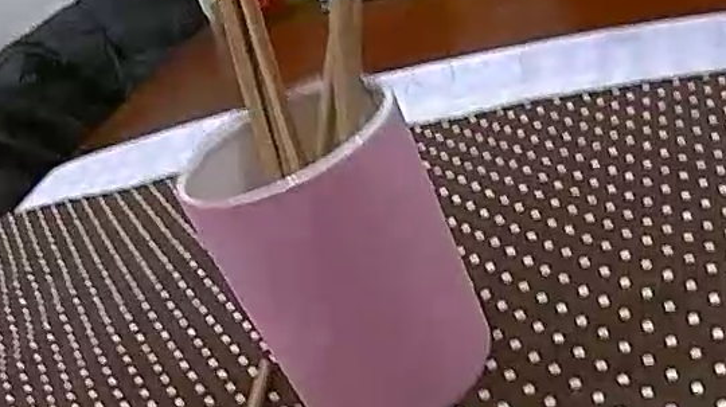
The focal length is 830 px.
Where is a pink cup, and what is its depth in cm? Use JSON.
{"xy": [338, 258], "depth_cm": 25.6}
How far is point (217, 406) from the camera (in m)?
0.345
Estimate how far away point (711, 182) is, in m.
0.354
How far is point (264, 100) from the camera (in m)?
0.290
